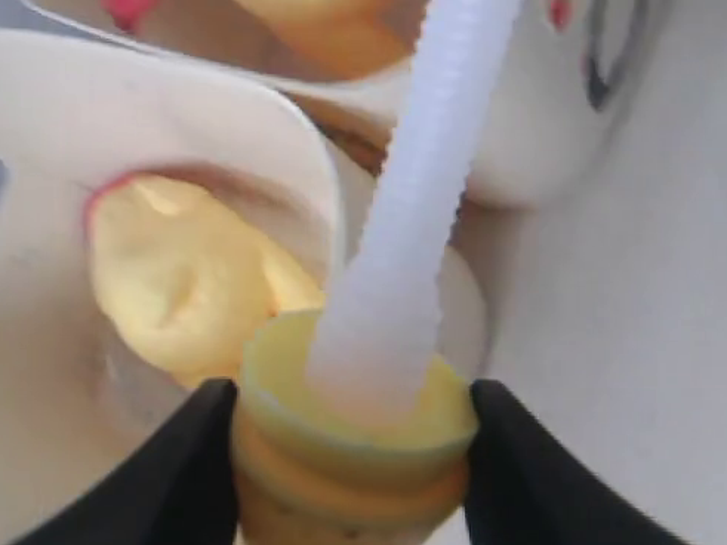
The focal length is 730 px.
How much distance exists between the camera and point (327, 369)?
102 mm

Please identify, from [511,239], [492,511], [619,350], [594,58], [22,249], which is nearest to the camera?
[492,511]

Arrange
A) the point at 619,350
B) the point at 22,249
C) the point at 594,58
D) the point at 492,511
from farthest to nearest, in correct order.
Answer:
the point at 22,249
the point at 619,350
the point at 594,58
the point at 492,511

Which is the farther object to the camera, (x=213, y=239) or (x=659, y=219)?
(x=213, y=239)

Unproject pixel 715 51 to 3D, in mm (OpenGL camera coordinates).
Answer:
(147, 93, -306)

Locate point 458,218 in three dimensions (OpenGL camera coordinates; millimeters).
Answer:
(45, 26, -346)

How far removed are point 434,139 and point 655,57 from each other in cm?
25.3

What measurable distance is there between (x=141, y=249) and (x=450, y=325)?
15.3cm

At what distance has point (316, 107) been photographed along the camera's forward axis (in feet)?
0.764

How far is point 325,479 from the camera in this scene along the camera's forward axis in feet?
0.319

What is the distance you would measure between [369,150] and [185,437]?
0.632ft

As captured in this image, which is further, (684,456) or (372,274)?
(684,456)

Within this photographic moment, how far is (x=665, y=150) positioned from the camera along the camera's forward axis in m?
0.307

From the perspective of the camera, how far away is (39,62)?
0.309 meters

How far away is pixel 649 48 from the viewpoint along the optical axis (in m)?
0.320

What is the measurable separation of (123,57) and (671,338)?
0.235m

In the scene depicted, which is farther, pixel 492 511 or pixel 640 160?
pixel 640 160

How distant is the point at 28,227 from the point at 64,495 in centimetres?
14.4

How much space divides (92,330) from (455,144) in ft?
1.196

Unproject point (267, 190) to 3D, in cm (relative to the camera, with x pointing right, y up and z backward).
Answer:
(-5.1, 4.3, -38.2)

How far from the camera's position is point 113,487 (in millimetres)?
83

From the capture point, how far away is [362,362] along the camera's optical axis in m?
0.102

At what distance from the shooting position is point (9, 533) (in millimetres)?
268
